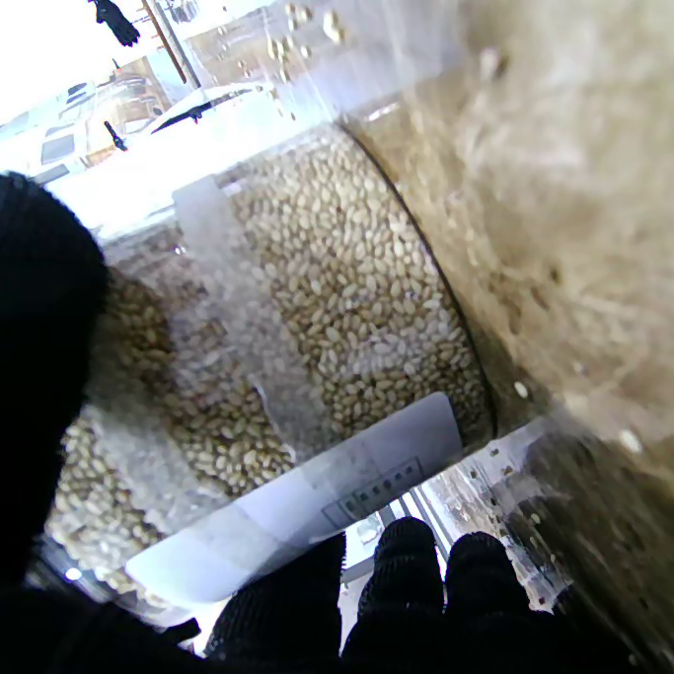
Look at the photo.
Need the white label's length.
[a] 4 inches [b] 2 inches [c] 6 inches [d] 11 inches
[b]
